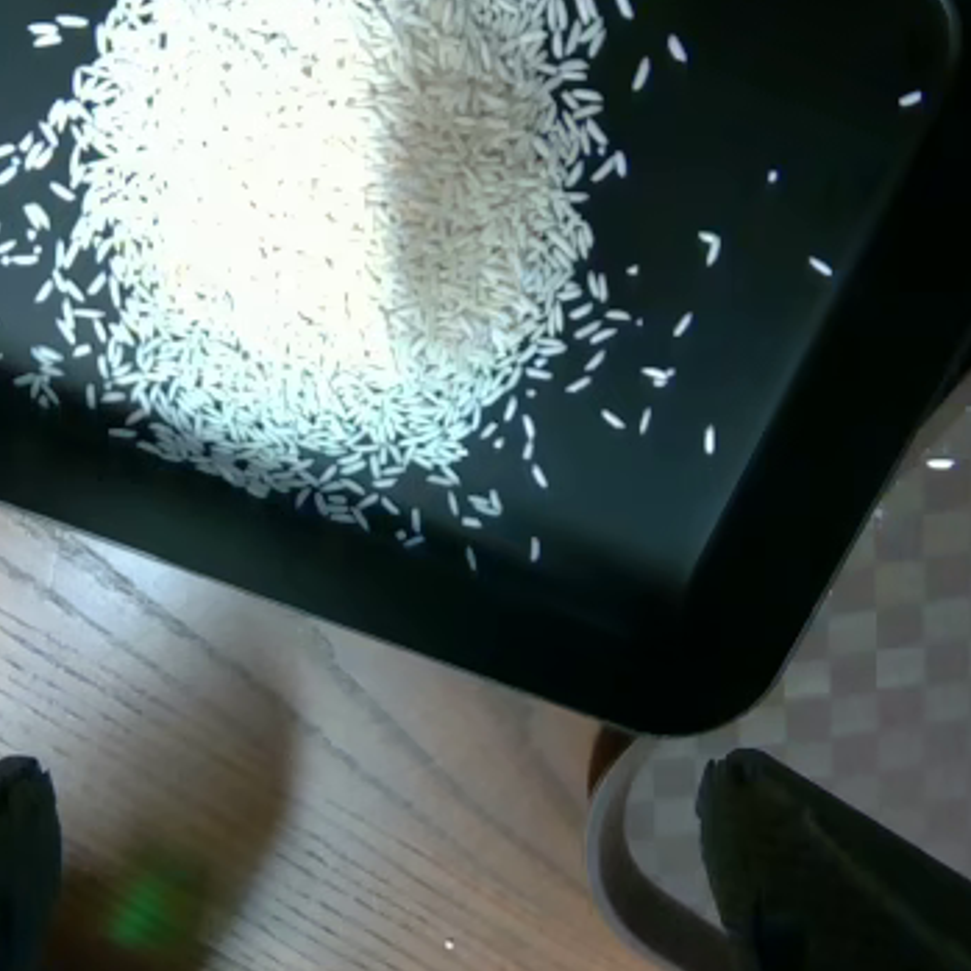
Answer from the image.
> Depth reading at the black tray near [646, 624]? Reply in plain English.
Roughly 238 millimetres.
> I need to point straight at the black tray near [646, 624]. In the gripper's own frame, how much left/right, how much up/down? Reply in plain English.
The gripper should go 73 millimetres to the right and 66 millimetres down.
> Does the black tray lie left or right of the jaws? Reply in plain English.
Pretty sure it's right.
